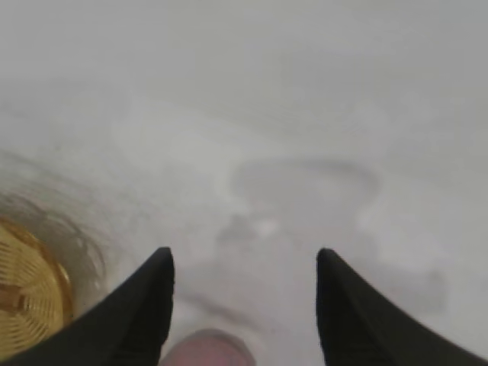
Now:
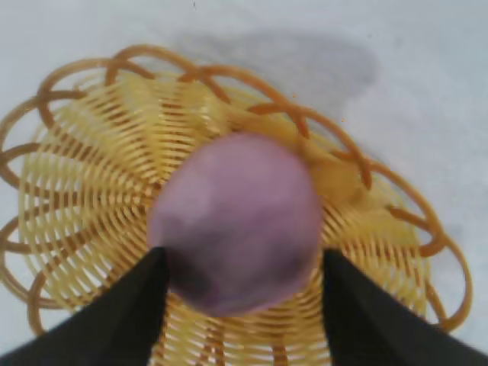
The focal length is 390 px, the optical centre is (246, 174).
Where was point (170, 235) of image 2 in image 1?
out of view
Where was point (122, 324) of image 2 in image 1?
on the gripper
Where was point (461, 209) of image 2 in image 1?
[137, 243]
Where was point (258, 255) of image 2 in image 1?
out of view
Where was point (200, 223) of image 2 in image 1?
out of view
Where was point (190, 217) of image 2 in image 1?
out of view
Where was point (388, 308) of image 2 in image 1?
on the gripper
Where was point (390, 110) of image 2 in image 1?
[80, 193]
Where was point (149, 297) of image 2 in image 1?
on the gripper
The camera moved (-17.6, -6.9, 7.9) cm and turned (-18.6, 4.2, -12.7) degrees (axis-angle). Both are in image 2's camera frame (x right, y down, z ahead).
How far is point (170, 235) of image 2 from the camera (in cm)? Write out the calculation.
In image 1: out of view, so can't triangulate
Depth ≈ 11.9 cm
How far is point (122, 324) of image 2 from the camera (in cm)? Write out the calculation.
In image 1: it moves with the camera, so can't triangulate
Depth ≈ 8.1 cm
